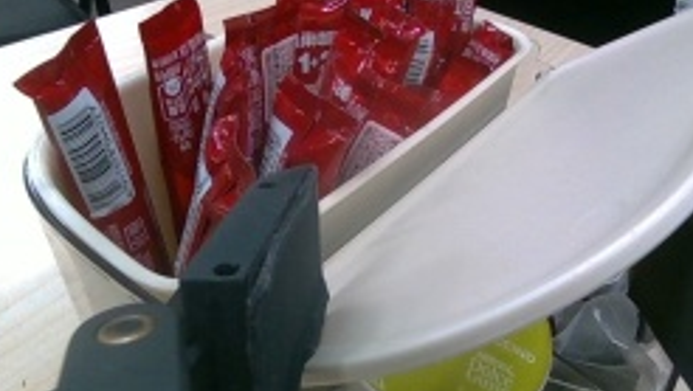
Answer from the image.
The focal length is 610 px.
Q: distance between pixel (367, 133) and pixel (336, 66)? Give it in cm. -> 2.4cm
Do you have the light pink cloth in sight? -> no
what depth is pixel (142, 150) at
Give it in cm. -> 17.6cm
